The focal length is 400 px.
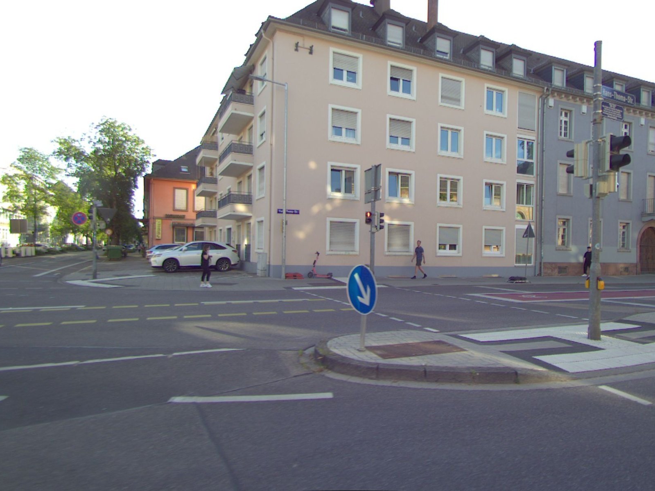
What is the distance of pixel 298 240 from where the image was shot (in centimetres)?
1918

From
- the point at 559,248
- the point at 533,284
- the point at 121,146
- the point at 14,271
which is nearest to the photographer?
the point at 533,284

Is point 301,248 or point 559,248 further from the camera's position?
point 559,248

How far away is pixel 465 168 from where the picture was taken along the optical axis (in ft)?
74.0

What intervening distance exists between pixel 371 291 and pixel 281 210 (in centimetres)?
1417

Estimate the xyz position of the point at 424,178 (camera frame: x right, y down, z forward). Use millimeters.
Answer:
(5292, -3483, 21579)

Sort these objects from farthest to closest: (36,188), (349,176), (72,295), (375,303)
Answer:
(36,188)
(349,176)
(72,295)
(375,303)

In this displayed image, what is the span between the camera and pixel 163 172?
1759 inches

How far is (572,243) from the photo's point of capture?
25519 mm

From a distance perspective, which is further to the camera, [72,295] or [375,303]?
[72,295]

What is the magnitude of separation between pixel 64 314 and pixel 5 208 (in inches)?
2430

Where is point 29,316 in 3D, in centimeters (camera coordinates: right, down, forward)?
(-584, 135, 830)

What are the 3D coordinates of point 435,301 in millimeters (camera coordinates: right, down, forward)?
(2970, 1484, 10867)

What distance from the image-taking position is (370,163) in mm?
18081

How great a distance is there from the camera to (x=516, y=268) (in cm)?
2391

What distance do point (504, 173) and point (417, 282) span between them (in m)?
10.7

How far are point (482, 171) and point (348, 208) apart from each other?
877cm

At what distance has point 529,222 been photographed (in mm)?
24285

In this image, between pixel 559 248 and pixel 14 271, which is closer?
pixel 14 271

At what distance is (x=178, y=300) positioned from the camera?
10892 millimetres

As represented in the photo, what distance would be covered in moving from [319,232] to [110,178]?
98.5ft

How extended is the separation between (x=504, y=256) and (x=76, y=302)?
2142 centimetres

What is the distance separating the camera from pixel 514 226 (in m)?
23.9
